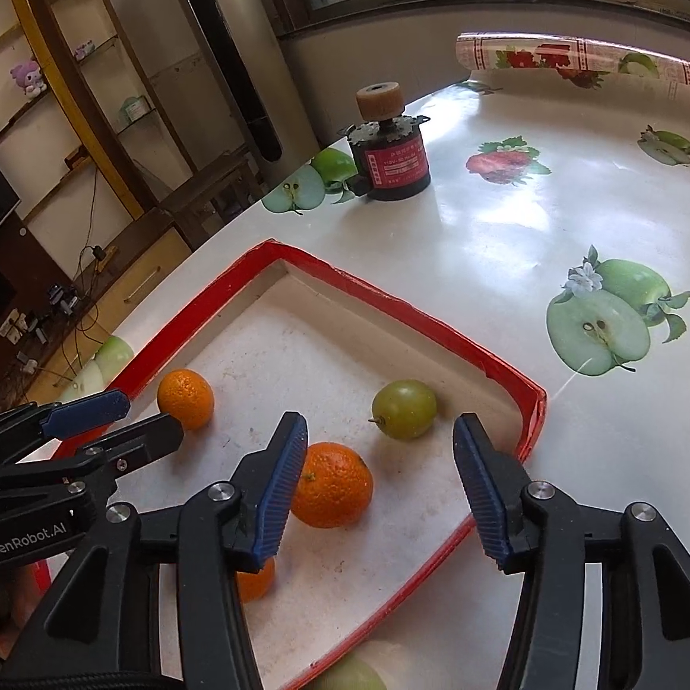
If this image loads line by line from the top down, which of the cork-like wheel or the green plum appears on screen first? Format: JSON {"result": "the cork-like wheel"}
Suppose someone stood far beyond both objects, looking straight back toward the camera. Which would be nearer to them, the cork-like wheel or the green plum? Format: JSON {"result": "the cork-like wheel"}
